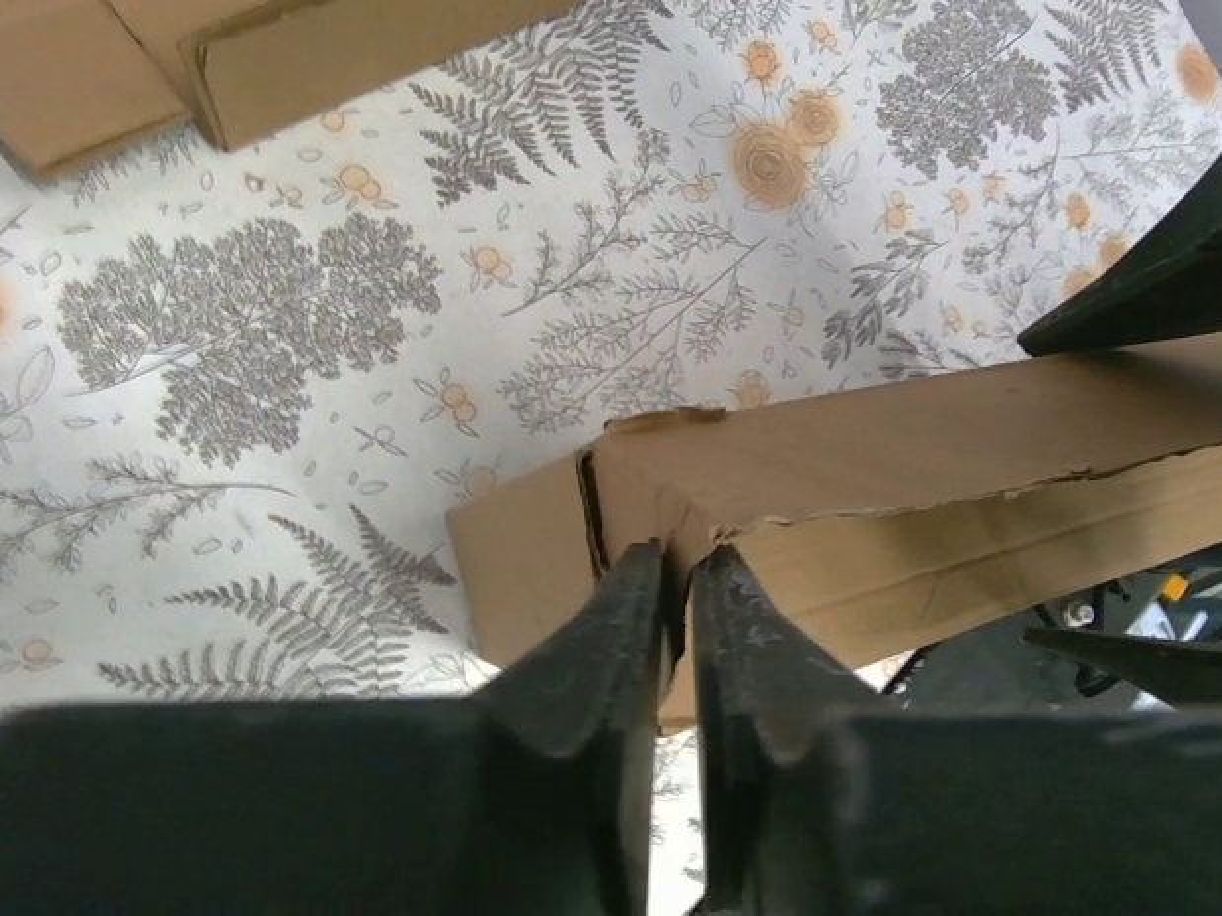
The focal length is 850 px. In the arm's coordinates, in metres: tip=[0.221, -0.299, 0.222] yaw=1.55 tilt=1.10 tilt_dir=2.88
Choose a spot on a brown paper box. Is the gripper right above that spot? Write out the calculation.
Brown paper box: at (87, 56)
Where the gripper would land: (526, 576)
Gap right in the image ≈ -0.144 m
Gap up in the image ≈ 0.180 m
Image right, in the arm's axes = (cos(yaw), sin(yaw)) = (cos(1.55), sin(1.55)) = (0.021, 1.000)
Image up, in the arm's axes = (-sin(yaw), cos(yaw)) = (-1.000, 0.021)
Move = gap right · image right + gap up · image up = -0.144 · (0.021, 1.000) + 0.180 · (-1.000, 0.021) = (-0.183, -0.140) m
Goal = tip + move = (0.221, -0.299) + (-0.183, -0.140) = (0.038, -0.439) m
Length of the move = √((-0.183)² + (-0.140)²) = 0.230 m
Lined up (within 0.02 m)? 0.230 ≥ 0.02, so no
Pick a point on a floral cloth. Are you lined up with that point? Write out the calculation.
Floral cloth: at (745, 194)
Where the gripper would land: (526, 576)
Gap right in the image ≈ 0.122 m
Gap up in the image ≈ 0.190 m
Image right, in the arm's axes = (cos(yaw), sin(yaw)) = (cos(1.55), sin(1.55)) = (0.021, 1.000)
Image up, in the arm's axes = (-sin(yaw), cos(yaw)) = (-1.000, 0.021)
Move = gap right · image right + gap up · image up = 0.122 · (0.021, 1.000) + 0.190 · (-1.000, 0.021) = (-0.187, 0.126) m
Goal = tip + move = (0.221, -0.299) + (-0.187, 0.126) = (0.034, -0.173) m
Length of the move = √((-0.187)² + 0.126²) = 0.225 m
Lined up (within 0.02 m)? 0.225 ≥ 0.02, so no
